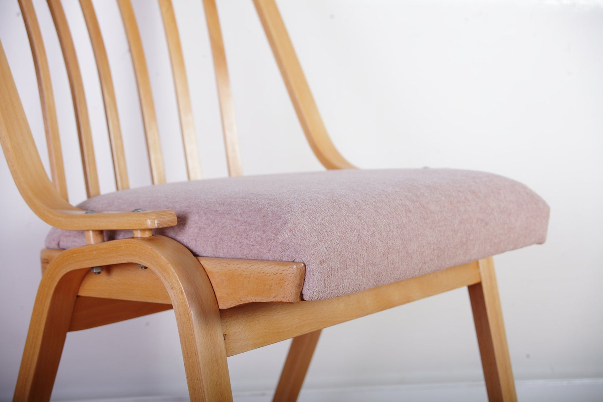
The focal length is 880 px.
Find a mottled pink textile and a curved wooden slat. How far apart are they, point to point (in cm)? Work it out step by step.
Mottled pink textile: pixel (342, 220), depth ~ 98.1 cm
Curved wooden slat: pixel (219, 272), depth ~ 99.8 cm
Offset across the image ~ 15.2 cm
Depth offset = 99.8 - 98.1 = 1.7 cm
Straight-line distance = sqrt(offset across the image**2 + depth offset**2) = sqrt(15.2**2 + 1.7**2) = 15.3 cm
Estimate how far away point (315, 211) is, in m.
0.976
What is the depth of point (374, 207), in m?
1.033
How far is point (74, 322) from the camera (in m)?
1.297
